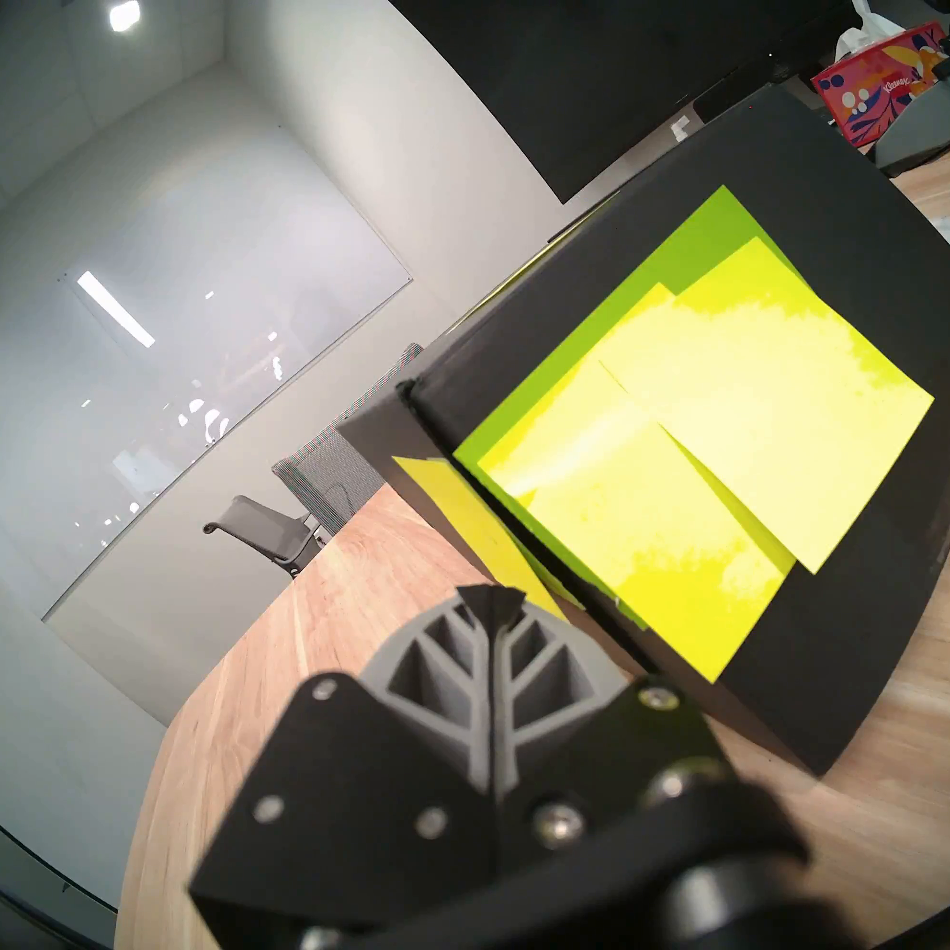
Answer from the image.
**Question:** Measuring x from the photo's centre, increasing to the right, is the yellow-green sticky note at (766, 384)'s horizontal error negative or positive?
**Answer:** positive

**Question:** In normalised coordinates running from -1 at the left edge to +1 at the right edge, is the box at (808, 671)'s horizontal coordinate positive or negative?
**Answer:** positive

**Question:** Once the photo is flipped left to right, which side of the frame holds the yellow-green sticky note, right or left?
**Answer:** left

